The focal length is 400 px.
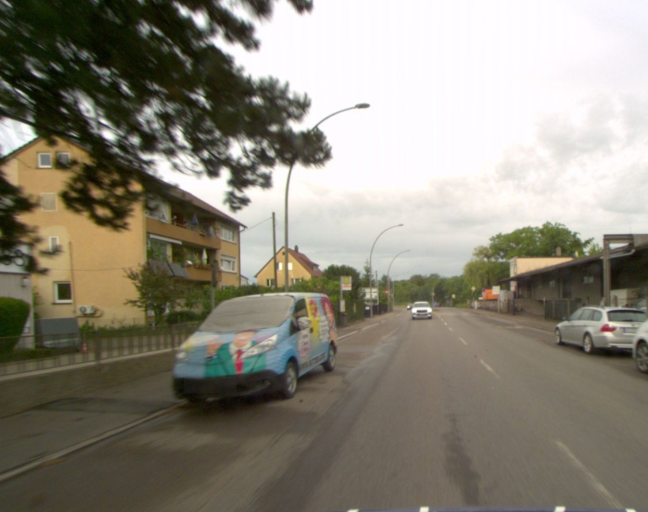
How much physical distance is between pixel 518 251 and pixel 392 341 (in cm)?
5740

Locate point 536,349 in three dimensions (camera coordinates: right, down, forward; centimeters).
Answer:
(714, 309, 1208)

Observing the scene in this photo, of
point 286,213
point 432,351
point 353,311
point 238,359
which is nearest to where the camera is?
point 238,359

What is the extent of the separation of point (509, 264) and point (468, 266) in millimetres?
7690

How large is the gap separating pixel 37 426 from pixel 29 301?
54.4 feet

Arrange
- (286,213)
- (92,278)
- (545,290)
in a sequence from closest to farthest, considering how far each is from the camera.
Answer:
(286,213), (92,278), (545,290)

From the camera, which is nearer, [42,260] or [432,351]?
[42,260]

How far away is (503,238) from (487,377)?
70130 millimetres

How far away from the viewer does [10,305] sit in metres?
18.2

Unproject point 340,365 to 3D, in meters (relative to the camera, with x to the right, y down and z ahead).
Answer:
(0.52, 2.96, 10.82)

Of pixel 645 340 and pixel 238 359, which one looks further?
pixel 645 340

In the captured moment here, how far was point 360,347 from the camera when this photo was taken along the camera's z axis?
14.8 metres

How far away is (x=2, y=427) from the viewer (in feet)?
21.9

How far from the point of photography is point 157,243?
102ft

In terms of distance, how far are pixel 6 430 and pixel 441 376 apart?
6.98 metres

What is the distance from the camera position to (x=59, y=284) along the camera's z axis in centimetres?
2949

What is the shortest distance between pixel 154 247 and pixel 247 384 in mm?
26721

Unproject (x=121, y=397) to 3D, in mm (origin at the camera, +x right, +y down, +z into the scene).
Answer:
(-3544, 2644, 8278)

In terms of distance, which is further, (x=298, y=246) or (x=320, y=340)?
(x=298, y=246)

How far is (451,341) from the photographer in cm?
1501

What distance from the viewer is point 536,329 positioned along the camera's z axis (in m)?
20.2

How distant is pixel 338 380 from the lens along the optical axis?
8.79m

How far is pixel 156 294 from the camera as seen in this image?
83.0 ft
